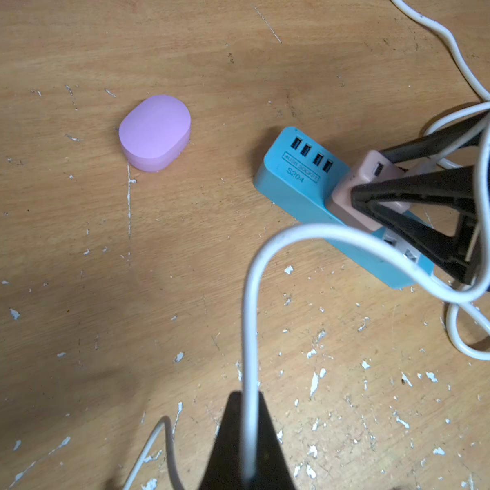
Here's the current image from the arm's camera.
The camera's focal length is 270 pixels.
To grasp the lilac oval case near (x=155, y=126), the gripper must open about 5.9 cm.
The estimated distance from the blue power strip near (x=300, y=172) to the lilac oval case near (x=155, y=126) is 11.4 cm.
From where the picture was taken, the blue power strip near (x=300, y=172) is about 21.4 cm away.
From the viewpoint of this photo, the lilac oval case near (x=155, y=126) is 20.6 cm away.
